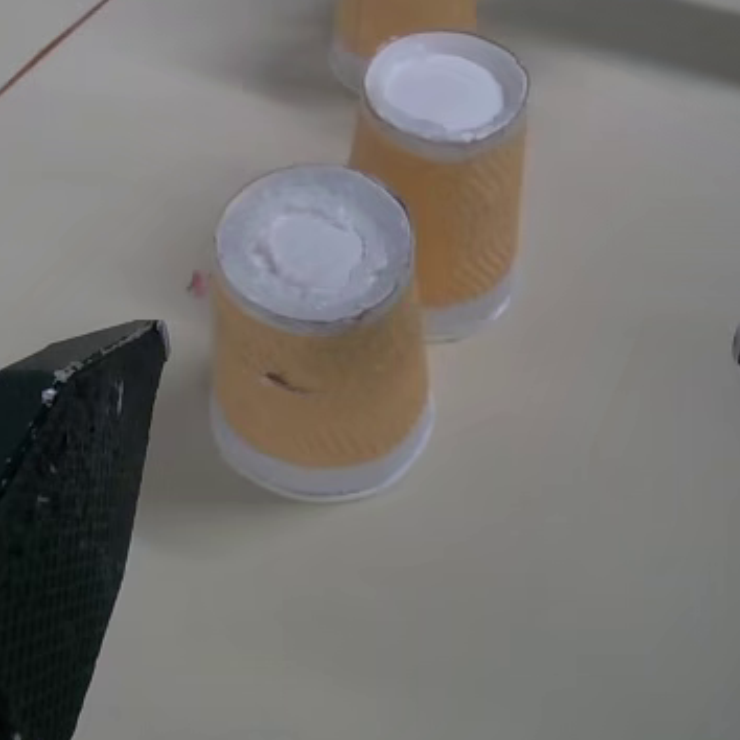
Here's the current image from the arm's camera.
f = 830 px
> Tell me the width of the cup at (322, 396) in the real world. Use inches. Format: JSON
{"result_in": 2.1}
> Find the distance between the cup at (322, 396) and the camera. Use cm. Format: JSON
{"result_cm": 20.9}
